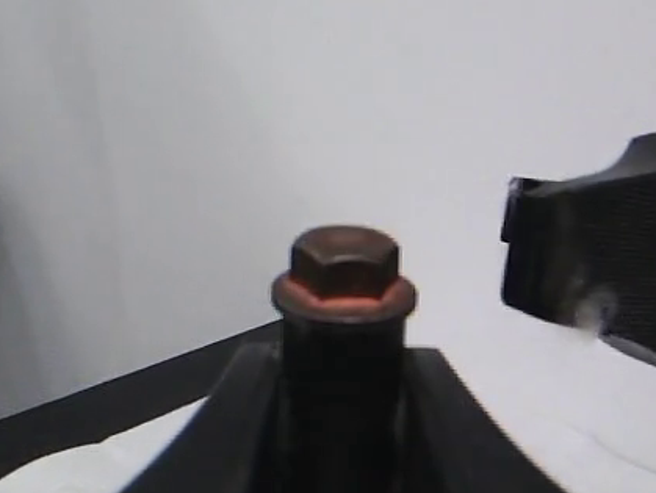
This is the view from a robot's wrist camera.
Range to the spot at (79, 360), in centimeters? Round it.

Approximately 120 centimeters

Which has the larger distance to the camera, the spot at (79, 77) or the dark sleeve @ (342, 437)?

The spot at (79, 77)

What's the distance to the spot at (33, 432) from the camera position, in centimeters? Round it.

Approximately 63 centimeters

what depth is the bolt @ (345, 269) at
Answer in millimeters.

Approximately 99 millimeters

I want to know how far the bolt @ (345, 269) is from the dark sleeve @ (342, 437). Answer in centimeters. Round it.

Approximately 2 centimeters

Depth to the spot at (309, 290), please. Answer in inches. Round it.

Approximately 4 inches

